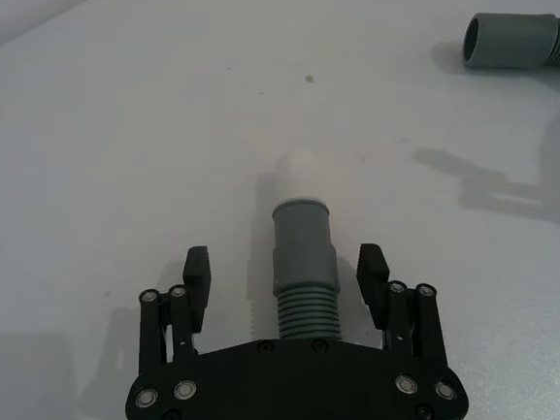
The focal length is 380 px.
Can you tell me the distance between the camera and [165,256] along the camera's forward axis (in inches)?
6.93

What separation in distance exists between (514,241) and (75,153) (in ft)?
0.76

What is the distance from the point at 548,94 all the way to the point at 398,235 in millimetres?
153

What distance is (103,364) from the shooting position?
0.15 metres

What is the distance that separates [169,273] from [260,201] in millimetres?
56

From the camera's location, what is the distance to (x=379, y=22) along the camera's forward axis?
0.838ft

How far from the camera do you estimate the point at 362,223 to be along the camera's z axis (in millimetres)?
180

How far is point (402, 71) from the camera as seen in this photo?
23.3 centimetres

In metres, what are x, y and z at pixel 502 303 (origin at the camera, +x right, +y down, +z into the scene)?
(0.097, 0.041, 0.167)

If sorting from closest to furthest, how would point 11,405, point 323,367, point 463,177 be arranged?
1. point 323,367
2. point 11,405
3. point 463,177

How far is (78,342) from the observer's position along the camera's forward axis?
0.519ft

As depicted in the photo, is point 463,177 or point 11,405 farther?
point 463,177

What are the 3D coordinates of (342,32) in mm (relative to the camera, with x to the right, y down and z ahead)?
(40, -115, 248)

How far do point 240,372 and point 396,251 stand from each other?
104mm

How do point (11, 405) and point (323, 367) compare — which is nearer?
point (323, 367)

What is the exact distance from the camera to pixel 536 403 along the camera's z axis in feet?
0.49

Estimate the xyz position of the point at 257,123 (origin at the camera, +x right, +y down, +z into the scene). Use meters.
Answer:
(-0.013, -0.048, 0.213)

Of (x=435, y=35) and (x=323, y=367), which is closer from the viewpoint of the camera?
(x=323, y=367)

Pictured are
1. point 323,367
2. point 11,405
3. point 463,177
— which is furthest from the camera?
point 463,177

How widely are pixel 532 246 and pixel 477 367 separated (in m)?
0.07

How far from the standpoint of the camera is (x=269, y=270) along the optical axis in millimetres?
174

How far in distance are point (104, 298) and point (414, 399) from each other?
135 mm

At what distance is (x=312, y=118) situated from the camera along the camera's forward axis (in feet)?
0.69
